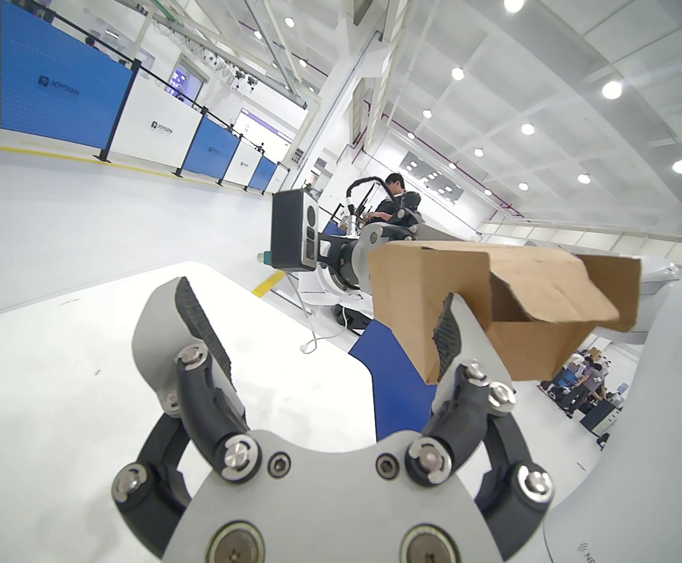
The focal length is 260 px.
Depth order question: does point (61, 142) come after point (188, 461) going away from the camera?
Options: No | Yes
Yes
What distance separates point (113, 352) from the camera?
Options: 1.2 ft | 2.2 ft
1.2 ft
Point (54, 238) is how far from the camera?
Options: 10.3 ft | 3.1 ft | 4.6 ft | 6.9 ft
4.6 ft
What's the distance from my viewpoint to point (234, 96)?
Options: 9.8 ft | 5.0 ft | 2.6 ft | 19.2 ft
19.2 ft
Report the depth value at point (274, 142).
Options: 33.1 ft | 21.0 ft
21.0 ft
